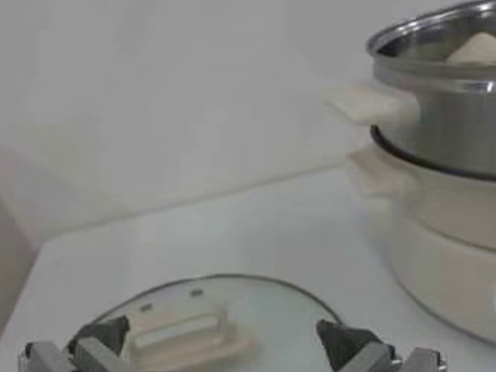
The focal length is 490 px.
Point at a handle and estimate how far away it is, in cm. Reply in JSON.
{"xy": [372, 104], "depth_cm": 34.6}
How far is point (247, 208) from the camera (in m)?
0.67
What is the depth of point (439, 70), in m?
0.30
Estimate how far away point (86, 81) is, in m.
0.65
